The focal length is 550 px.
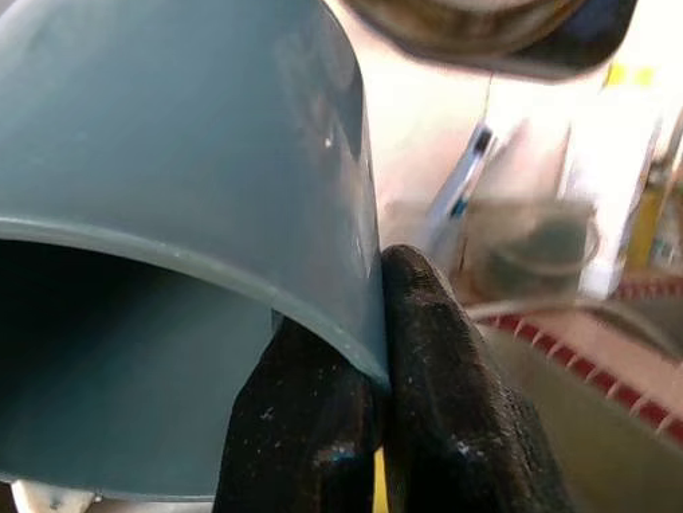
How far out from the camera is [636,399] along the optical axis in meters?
0.390

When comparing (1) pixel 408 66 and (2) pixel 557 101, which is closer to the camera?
(1) pixel 408 66

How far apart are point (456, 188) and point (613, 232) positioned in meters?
0.177

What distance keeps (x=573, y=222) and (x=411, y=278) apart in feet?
1.522

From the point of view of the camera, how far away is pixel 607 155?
521 mm

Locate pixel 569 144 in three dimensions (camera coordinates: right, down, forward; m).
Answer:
(0.229, -0.113, 0.545)

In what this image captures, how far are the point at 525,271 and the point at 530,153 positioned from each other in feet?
0.544

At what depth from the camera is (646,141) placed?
505mm

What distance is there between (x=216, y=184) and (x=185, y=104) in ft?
0.047

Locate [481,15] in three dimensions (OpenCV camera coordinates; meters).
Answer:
(0.112, -0.193, 0.426)

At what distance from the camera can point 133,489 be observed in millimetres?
112

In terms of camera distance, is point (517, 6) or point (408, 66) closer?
point (517, 6)

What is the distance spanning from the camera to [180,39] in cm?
7.6

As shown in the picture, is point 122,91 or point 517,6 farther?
point 517,6

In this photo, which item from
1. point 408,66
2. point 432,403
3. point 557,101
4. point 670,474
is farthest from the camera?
point 557,101

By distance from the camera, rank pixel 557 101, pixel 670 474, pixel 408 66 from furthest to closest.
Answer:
pixel 557 101 → pixel 408 66 → pixel 670 474

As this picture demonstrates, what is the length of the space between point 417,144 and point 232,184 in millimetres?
479

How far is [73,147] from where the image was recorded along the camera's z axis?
59mm

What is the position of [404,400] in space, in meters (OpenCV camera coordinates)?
(0.007, 0.016, 0.063)

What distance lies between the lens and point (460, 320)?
0.072m

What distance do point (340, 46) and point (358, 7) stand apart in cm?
36.2

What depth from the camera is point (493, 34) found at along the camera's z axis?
451mm

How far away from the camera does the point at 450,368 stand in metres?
0.064
